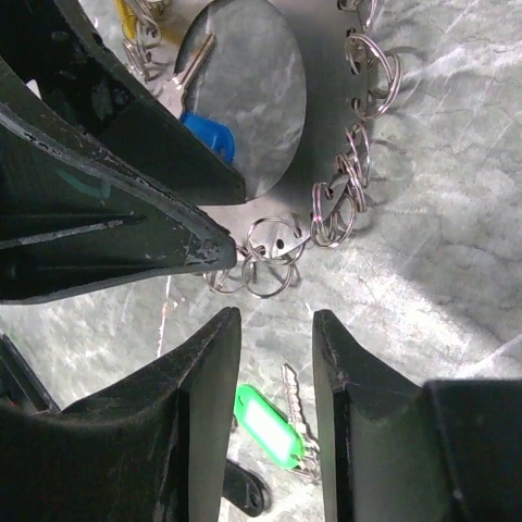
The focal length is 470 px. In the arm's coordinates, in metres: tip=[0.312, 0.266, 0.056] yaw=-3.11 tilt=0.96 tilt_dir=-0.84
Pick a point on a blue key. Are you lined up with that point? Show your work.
Blue key: at (210, 131)
Going straight down, the gripper lands at: (358, 291)
Offset right in the image ≈ -0.073 m
Offset up in the image ≈ 0.063 m
Image right, in the arm's axes = (cos(yaw), sin(yaw)) = (cos(-3.11), sin(-3.11)) = (-1.000, -0.032)
Image up, in the arm's axes = (-sin(yaw), cos(yaw)) = (0.032, -1.000)
Move = offset right * image right + offset up * image up = -0.073 * (-1.000, -0.032) + 0.063 * (0.032, -1.000) = (0.075, -0.061) m
New position = tip + move = (0.312, 0.266) + (0.075, -0.061) = (0.387, 0.205) m
Length of the move = sqrt(0.075^2 + (-0.061)^2) = 0.097 m
Lined up (within 0.02 m)? 0.097 >= 0.02, so no
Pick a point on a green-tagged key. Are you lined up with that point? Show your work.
Green-tagged key: at (258, 415)
Going straight down, the gripper lands at: (358, 291)
Offset right in the image ≈ -0.056 m
Offset up in the image ≈ -0.071 m
Image right, in the arm's axes = (cos(yaw), sin(yaw)) = (cos(-3.11), sin(-3.11)) = (-1.000, -0.032)
Image up, in the arm's axes = (-sin(yaw), cos(yaw)) = (0.032, -1.000)
Move = offset right * image right + offset up * image up = -0.056 * (-1.000, -0.032) + (-0.071) * (0.032, -1.000) = (0.054, 0.073) m
New position = tip + move = (0.312, 0.266) + (0.054, 0.073) = (0.366, 0.339) m
Length of the move = sqrt(0.054^2 + 0.073^2) = 0.091 m
Lined up (within 0.02 m)? 0.091 >= 0.02, so no
